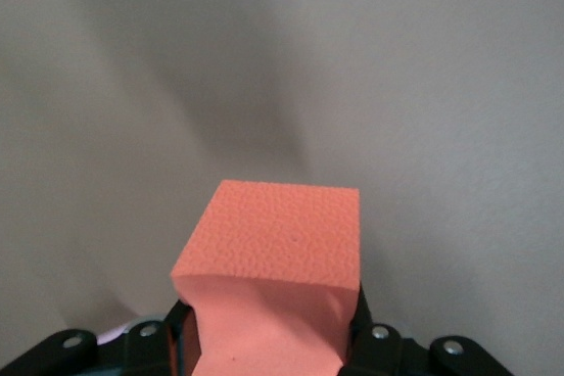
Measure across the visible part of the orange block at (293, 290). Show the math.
Real span ≈ 5.6 cm
Opposite edges: (177, 290), (358, 290)
Apparent span = 358 - 177 = 181 px
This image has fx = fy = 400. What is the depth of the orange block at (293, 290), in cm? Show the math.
Distance from the camera = focal length · real span / apparent span = 400 · 5.6 / 181 = 12.4 cm
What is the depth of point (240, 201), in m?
0.150
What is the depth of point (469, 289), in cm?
29.6
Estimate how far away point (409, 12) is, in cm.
25.1
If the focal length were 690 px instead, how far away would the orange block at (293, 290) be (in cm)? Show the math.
Distance from the camera = focal length · real span / apparent span = 690 · 5.6 / 181 = 21.3 cm
